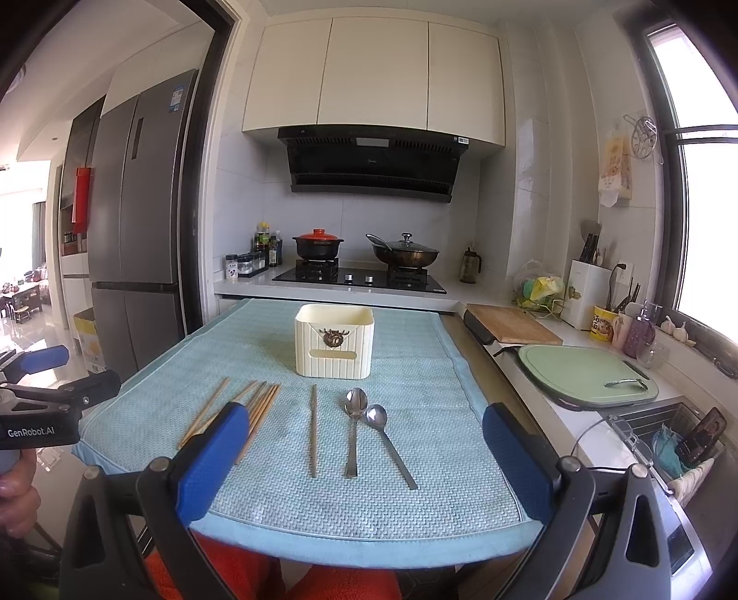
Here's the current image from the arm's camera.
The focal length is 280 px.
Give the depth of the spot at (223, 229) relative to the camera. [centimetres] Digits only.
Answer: 112.7
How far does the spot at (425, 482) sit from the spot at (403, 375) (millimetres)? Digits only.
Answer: 307
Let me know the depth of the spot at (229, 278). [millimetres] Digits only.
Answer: 1149
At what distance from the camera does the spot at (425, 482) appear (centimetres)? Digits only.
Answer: 34.1
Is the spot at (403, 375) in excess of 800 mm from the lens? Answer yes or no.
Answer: No
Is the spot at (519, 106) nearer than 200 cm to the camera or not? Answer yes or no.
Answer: Yes
